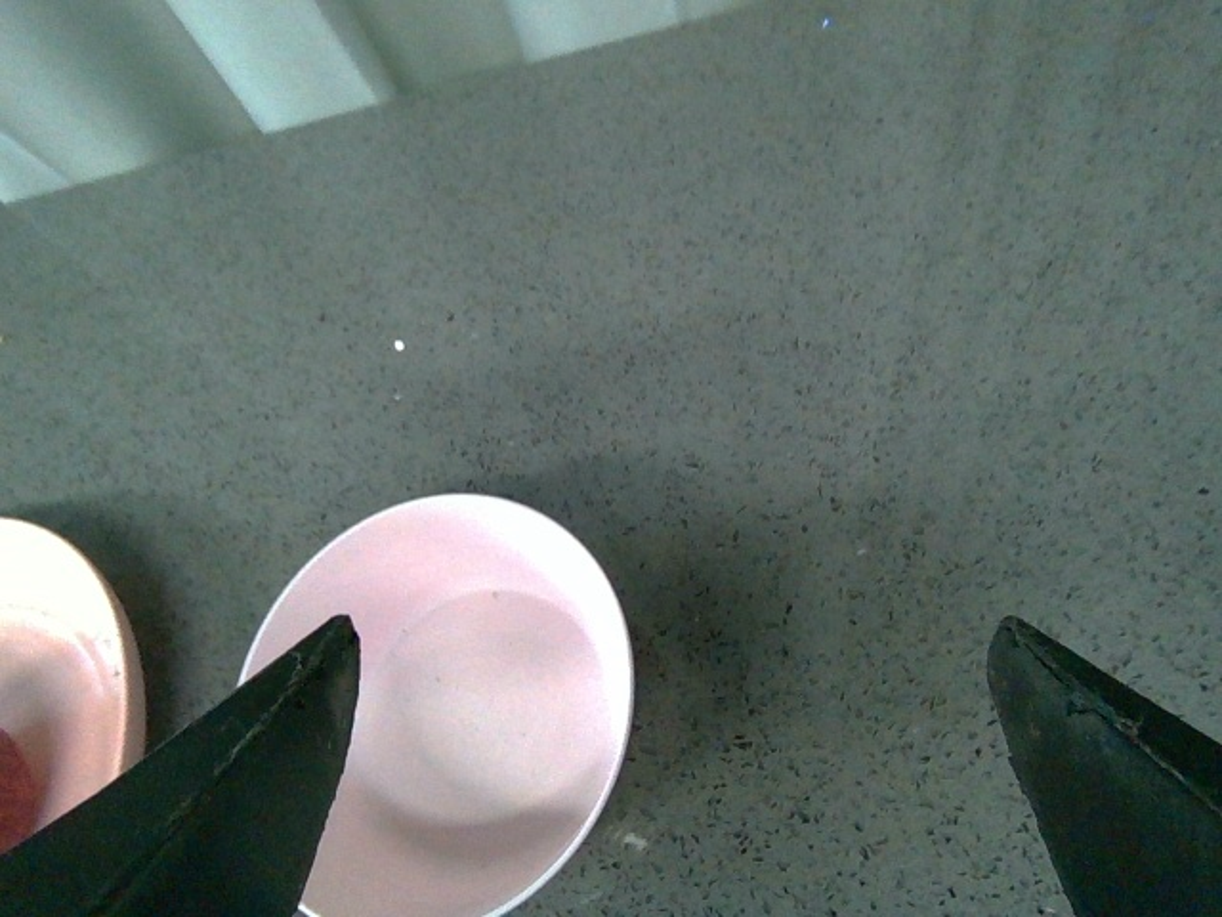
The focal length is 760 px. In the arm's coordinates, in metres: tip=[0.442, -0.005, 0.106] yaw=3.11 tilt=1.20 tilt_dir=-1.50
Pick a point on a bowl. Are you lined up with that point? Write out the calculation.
Bowl: pixel (493, 707)
Spot straight below the gripper: (767, 858)
Gap right in the image ≈ -0.082 m
Gap up in the image ≈ 0.045 m
Image right, in the arm's axes = (cos(yaw), sin(yaw)) = (cos(3.11), sin(3.11)) = (-1.000, 0.032)
Image up, in the arm's axes = (-sin(yaw), cos(yaw)) = (-0.032, -1.000)
Move = gap right × image right + gap up × image up = -0.082 × (-1.000, 0.032) + 0.045 × (-0.032, -1.000) = (0.081, -0.048) m
Target = tip + move = (0.442, -0.005) + (0.081, -0.048) = (0.523, -0.053) m
Distance to move = √(0.081² + (-0.048)²) = 0.094 m
Lined up (within 0.02 m)? 0.094 ≥ 0.02, so no
